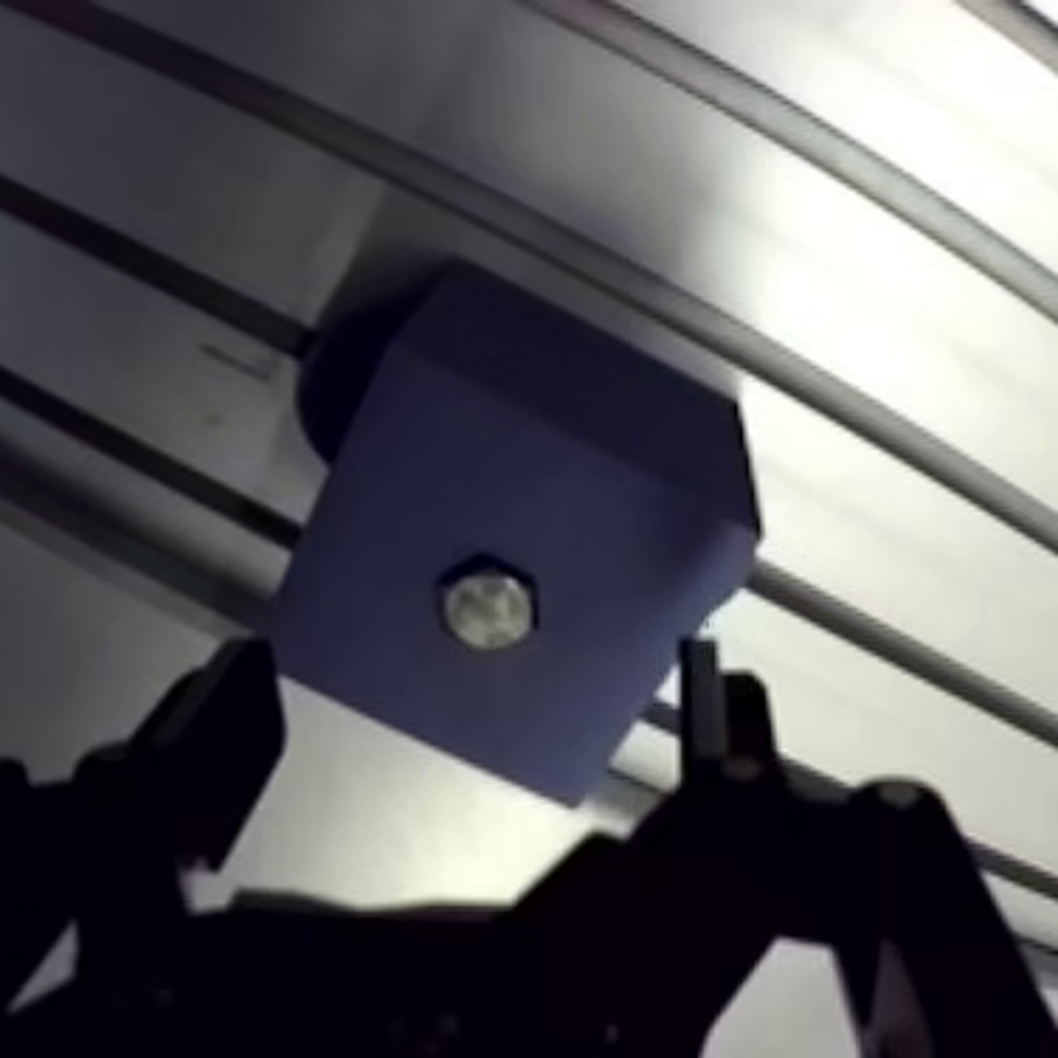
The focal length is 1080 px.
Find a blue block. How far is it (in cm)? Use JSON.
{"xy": [533, 448], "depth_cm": 18.6}
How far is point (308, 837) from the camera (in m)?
0.307
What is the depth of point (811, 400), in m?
0.262
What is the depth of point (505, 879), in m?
0.315
